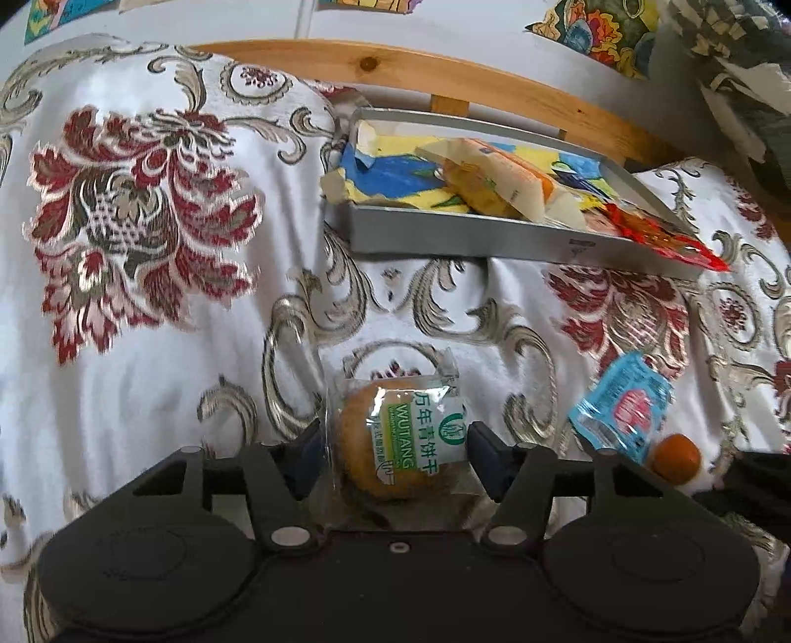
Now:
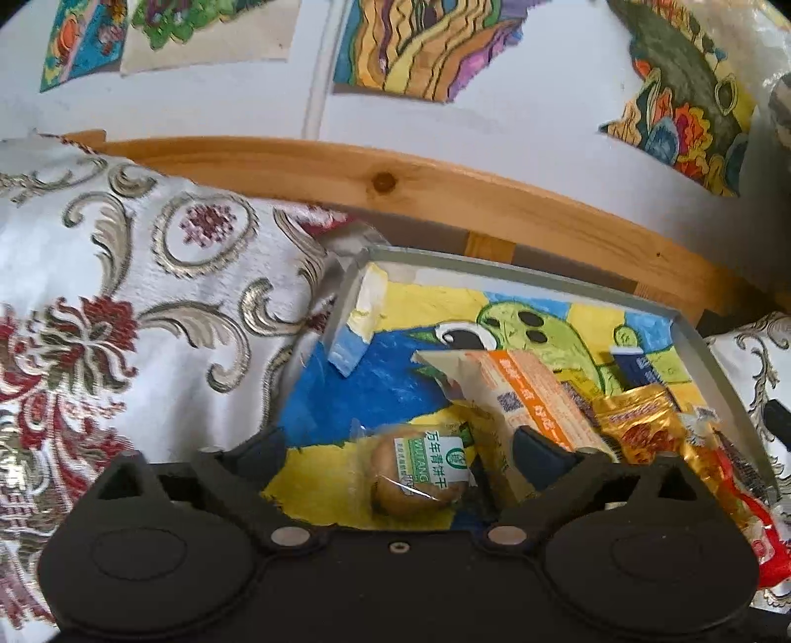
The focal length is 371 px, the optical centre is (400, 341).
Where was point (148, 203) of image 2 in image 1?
[210, 64]
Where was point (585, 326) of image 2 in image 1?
[529, 159]
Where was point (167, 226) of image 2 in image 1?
[230, 76]
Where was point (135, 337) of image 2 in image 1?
[224, 128]
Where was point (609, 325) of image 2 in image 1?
[547, 160]
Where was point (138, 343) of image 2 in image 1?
[228, 130]
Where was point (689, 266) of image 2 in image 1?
[607, 122]
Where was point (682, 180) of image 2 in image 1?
[597, 65]
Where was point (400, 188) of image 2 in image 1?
[381, 67]
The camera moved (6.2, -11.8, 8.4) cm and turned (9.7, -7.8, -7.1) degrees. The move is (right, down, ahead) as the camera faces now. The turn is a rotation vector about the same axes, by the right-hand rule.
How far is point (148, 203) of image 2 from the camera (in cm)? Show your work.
Same point in image 1: (210, 64)
Lens distortion: too large to triangulate
Depth ≈ 18.3 cm
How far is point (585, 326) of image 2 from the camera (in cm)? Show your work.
Same point in image 1: (529, 159)
Lens distortion: too large to triangulate
Depth ≈ 31.7 cm
